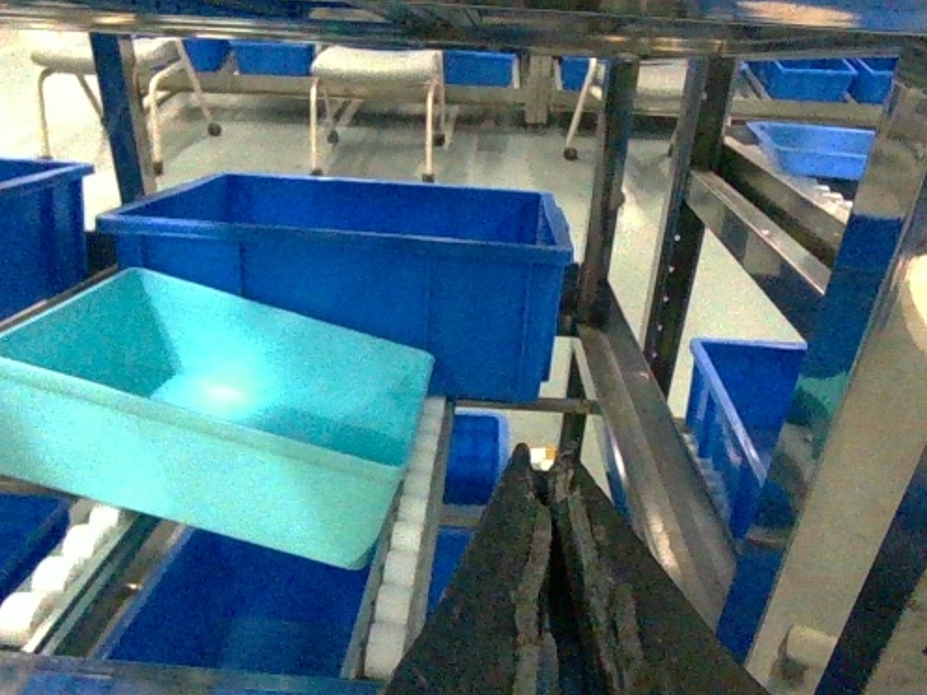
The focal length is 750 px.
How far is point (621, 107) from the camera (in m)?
0.986
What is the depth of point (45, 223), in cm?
102.2
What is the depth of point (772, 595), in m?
0.322
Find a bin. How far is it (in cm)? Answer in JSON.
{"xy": [442, 269], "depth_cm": 76.0}
